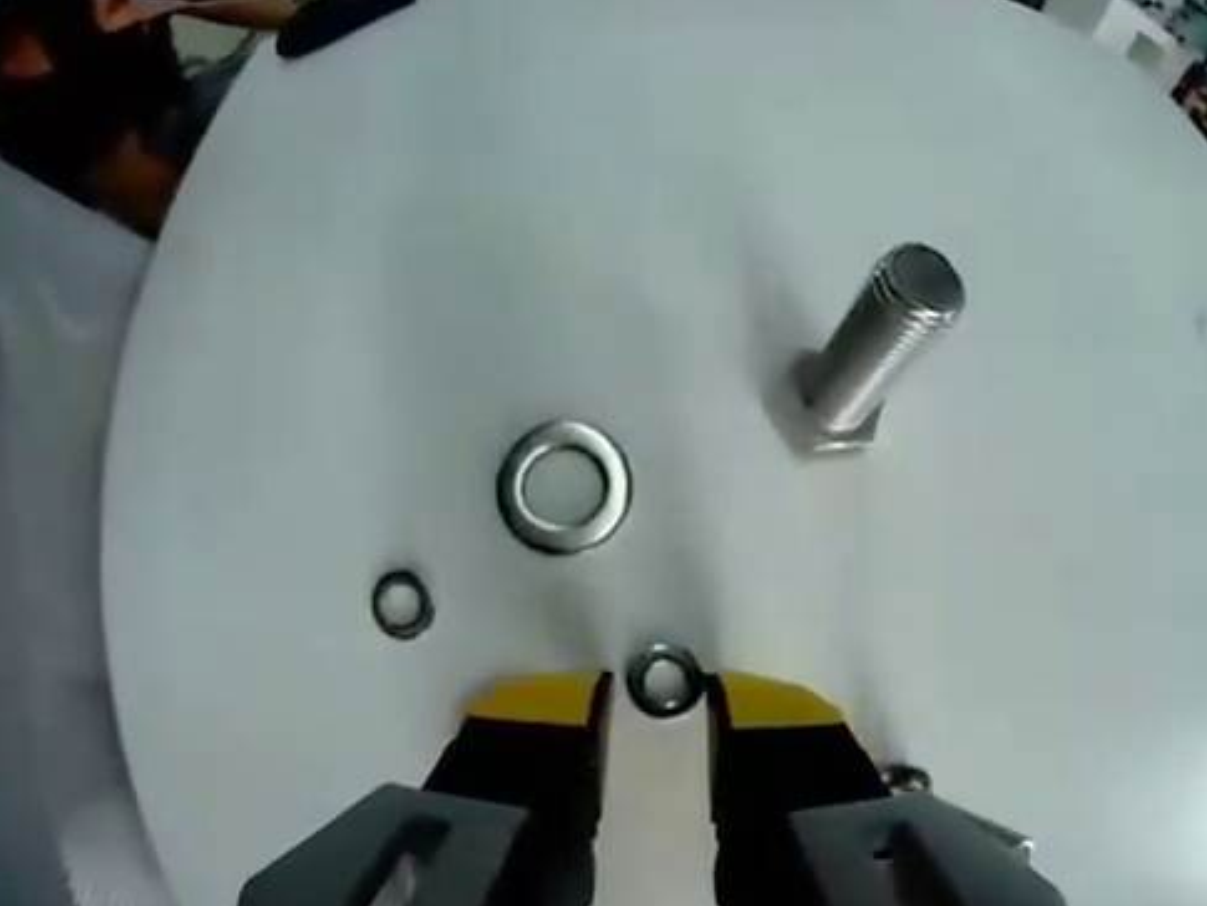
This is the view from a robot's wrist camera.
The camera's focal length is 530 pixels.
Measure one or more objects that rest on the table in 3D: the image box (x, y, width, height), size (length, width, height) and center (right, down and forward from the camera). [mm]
1. silver metal bolt: [796, 244, 170, 204]; [21, 19, 66]; [58, -18, 109] mm

